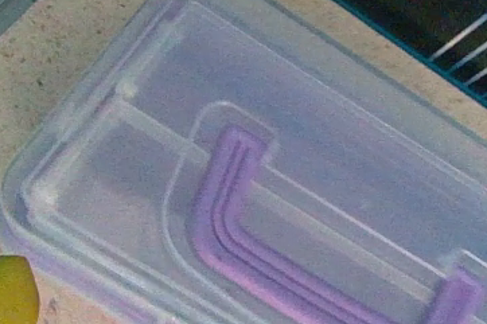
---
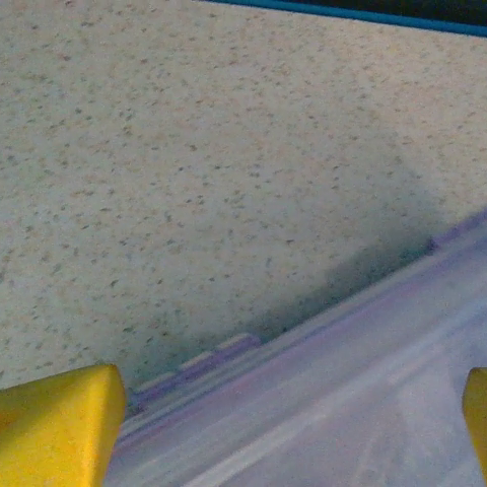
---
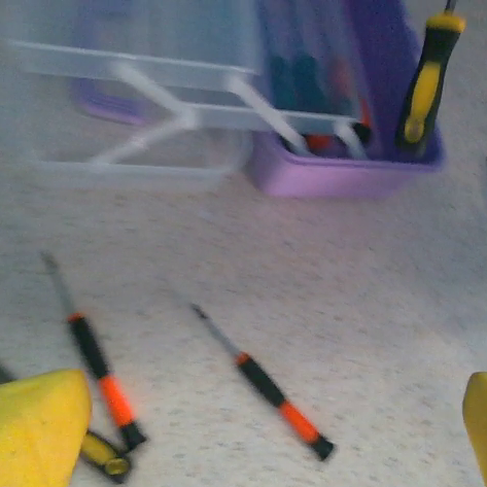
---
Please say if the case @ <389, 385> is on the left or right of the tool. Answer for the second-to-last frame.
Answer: right
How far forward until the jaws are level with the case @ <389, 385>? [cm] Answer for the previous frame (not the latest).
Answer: approx. 10.3 centimeters
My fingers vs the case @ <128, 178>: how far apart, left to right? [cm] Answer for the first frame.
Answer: 7.1 centimeters to the left
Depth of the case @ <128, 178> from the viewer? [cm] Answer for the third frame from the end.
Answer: approx. 22.3 centimeters
